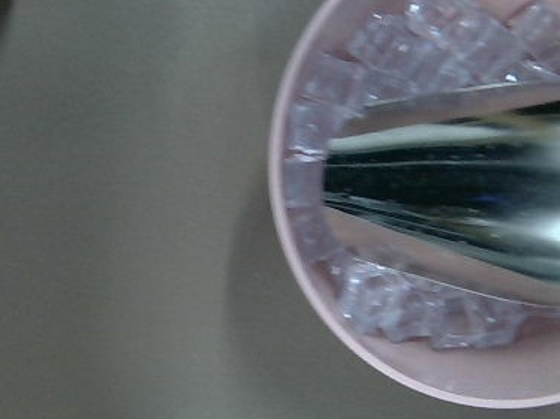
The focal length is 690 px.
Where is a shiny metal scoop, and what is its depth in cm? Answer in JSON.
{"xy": [550, 192], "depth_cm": 26.6}
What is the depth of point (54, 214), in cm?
35.0
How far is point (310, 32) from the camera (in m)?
0.27
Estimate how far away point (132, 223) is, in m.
0.35
